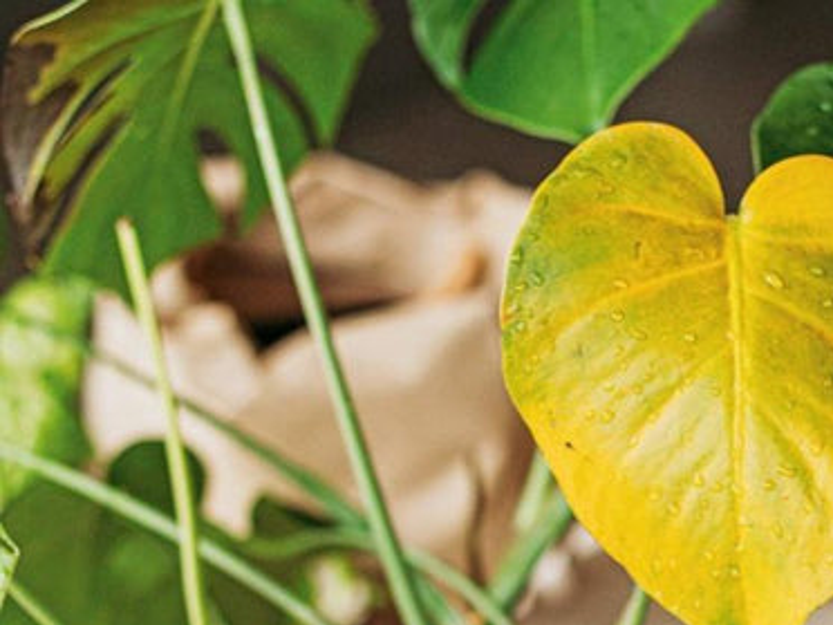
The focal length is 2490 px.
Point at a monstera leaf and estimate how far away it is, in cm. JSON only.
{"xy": [722, 375], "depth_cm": 80.9}
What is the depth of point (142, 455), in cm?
117.2
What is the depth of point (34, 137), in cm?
101.0
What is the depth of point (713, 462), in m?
0.801
